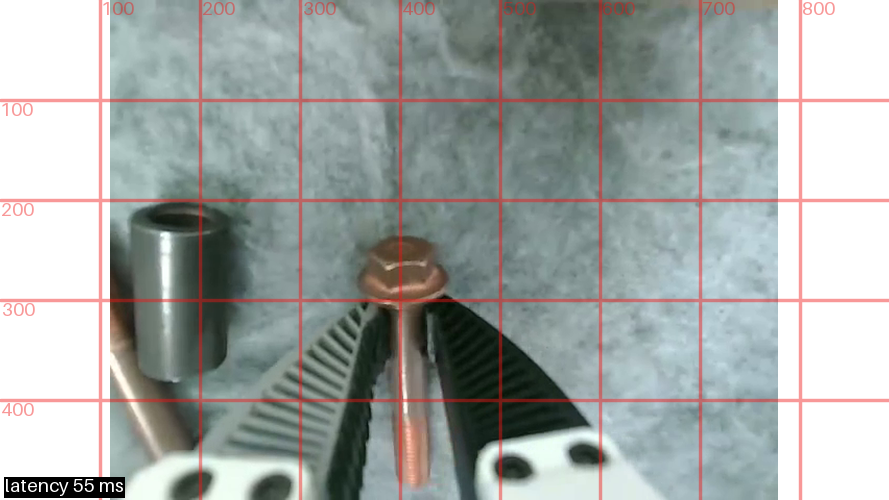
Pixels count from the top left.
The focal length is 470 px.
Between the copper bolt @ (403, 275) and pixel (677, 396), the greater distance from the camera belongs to pixel (677, 396).
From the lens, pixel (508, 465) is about 3.0 inches away.
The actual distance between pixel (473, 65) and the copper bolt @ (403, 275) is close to 1.9 inches.
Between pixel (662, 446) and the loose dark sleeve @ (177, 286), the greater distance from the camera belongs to pixel (662, 446).
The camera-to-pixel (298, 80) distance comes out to 4.0 inches.
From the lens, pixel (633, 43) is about 4.1 inches away.
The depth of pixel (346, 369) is 3.8 inches.
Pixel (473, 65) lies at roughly 4.1 inches from the camera.
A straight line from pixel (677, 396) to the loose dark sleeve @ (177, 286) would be 5.4 inches long.
